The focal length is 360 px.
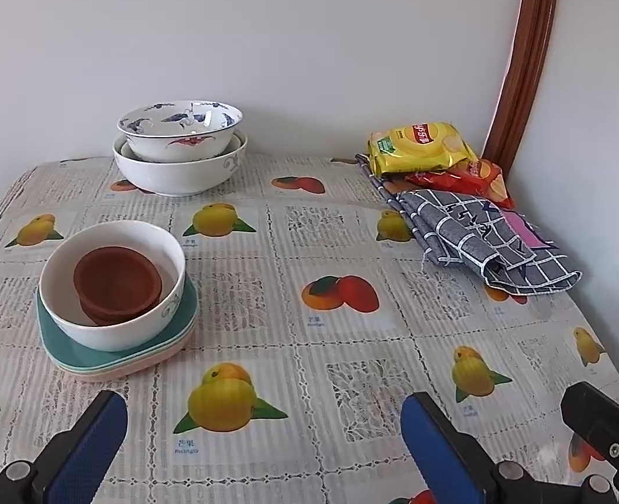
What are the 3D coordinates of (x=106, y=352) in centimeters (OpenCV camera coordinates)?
(-14.8, 7.1, 22.7)

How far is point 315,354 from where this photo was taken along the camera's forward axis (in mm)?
310

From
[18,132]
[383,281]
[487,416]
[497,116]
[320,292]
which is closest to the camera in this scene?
[487,416]

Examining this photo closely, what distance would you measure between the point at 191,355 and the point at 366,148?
54.7 centimetres

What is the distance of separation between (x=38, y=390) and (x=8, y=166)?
51.9cm

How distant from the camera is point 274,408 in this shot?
0.861 ft

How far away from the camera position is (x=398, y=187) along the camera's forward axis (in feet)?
1.952

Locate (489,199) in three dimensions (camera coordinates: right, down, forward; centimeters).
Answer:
(31.7, -9.9, 57.5)

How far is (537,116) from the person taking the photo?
0.637m

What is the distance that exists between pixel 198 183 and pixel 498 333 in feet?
1.362

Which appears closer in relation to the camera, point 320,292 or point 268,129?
point 320,292

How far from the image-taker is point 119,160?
16.32 inches

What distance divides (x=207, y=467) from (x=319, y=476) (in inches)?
3.18

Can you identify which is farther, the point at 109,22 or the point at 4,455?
the point at 109,22

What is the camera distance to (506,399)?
303 millimetres

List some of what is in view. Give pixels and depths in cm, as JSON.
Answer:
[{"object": "large white bowl", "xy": [179, 169], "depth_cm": 41.4}]

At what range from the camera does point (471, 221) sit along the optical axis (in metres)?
0.496

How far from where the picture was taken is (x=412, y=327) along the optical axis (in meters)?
0.359
